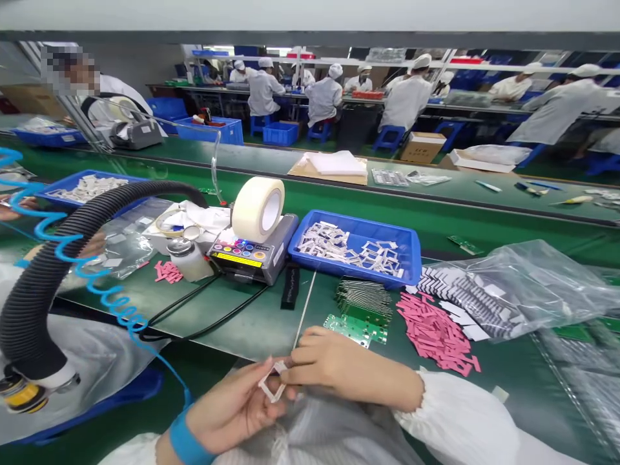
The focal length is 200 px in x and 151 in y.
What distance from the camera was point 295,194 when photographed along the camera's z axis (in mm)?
696

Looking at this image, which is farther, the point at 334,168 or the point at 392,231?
the point at 334,168

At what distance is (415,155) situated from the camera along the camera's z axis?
3.012m

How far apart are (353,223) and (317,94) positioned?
3383 millimetres

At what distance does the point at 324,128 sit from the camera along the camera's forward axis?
3311mm

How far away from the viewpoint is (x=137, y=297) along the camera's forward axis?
355 mm

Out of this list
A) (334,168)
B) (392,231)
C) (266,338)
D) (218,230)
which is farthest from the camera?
(334,168)

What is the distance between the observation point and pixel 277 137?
2976 mm

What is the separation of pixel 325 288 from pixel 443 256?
26.25 inches

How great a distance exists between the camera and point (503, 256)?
484 mm

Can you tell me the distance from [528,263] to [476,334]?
0.222 meters

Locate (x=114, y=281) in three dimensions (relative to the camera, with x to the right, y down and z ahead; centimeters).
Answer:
(-41.2, 14.0, 36.9)

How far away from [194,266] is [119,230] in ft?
0.949

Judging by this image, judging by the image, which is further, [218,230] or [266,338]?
[218,230]

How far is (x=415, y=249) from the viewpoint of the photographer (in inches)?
17.93

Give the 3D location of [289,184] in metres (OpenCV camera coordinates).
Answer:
(-0.071, -0.222, 0.688)

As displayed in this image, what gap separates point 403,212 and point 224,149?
0.969 meters

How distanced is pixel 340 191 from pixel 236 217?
52.8cm

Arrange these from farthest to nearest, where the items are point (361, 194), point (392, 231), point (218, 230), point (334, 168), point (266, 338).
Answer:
1. point (334, 168)
2. point (361, 194)
3. point (392, 231)
4. point (218, 230)
5. point (266, 338)

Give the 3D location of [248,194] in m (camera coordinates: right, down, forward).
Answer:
(-0.080, -0.066, 0.252)

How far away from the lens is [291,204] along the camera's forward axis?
0.698 m

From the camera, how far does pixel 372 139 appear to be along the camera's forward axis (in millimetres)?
3449

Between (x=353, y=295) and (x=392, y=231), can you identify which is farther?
(x=392, y=231)
